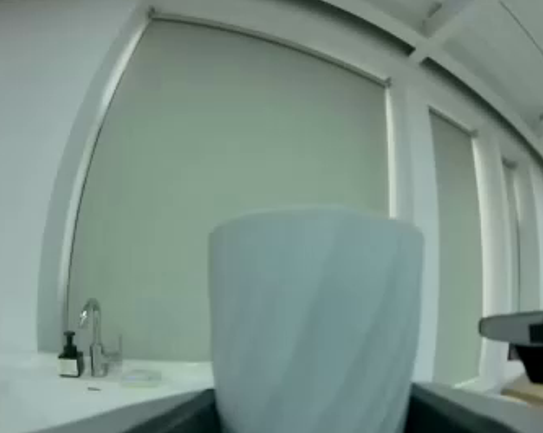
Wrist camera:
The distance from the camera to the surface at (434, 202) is 1310 millimetres.
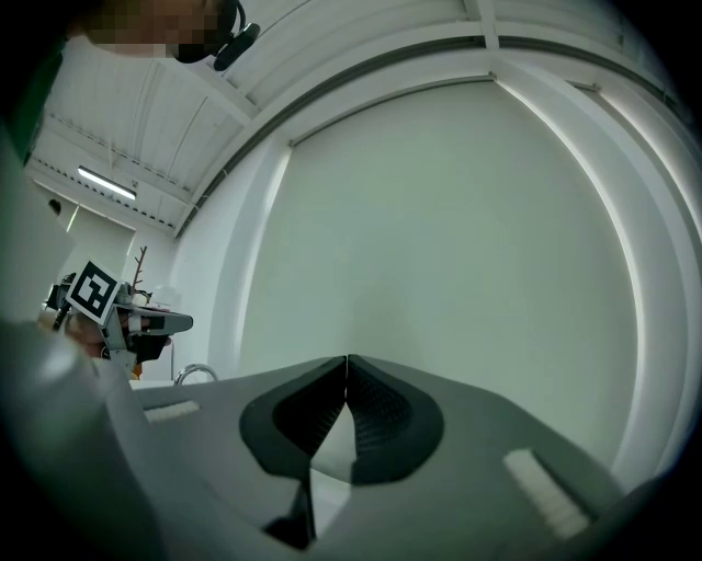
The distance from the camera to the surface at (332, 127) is 984 millimetres.
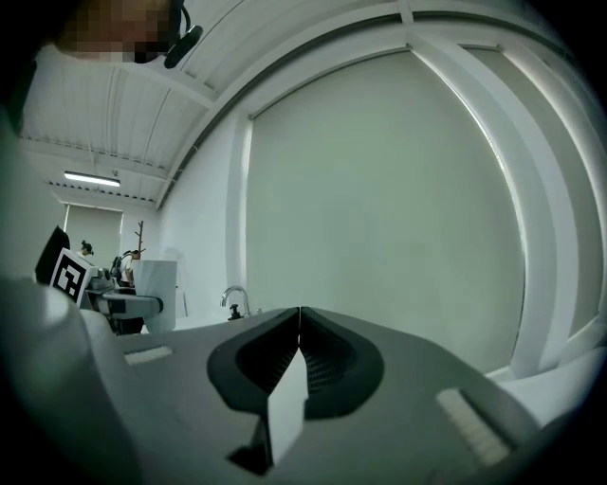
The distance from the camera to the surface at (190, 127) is 1324 millimetres.
